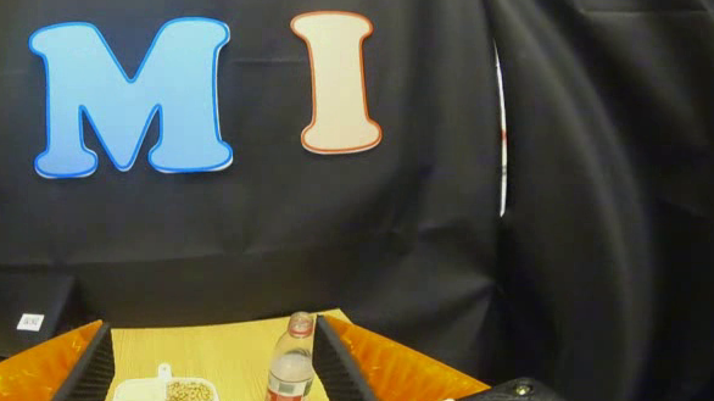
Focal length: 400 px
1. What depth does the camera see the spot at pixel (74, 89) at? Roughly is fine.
Maybe 47 centimeters.
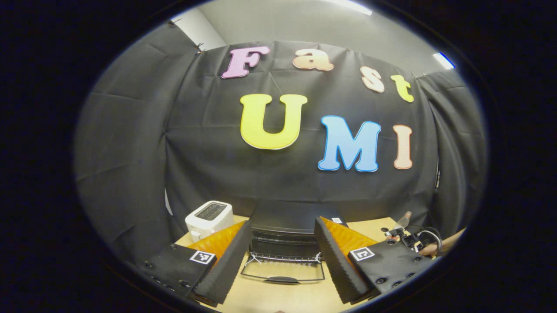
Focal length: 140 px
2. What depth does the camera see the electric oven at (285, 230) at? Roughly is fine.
Maybe 38 centimeters.
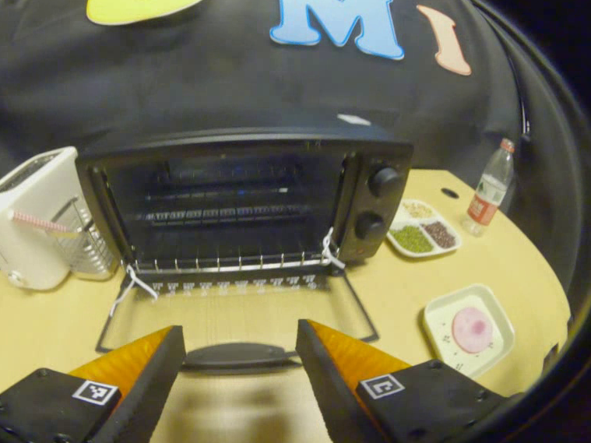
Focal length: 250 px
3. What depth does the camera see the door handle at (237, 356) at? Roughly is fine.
Maybe 21 centimeters.
